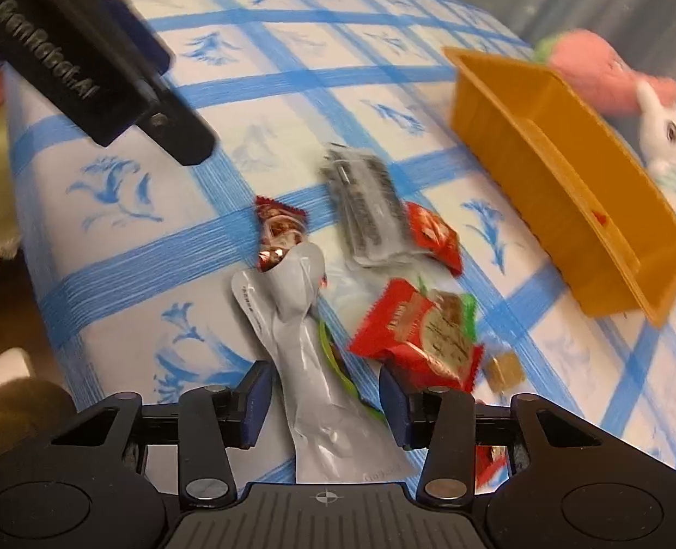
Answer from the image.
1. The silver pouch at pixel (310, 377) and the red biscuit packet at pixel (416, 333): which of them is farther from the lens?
The red biscuit packet sits farther back.
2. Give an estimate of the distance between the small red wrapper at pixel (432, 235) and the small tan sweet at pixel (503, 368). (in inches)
Roughly 3.2 in in a straight line.
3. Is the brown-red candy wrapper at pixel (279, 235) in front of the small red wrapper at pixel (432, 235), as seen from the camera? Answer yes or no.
yes
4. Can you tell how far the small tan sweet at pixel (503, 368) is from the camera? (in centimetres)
I'd estimate 20.2 cm.
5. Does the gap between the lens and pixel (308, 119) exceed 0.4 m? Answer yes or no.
no
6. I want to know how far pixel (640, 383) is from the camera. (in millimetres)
Looks like 261 mm.
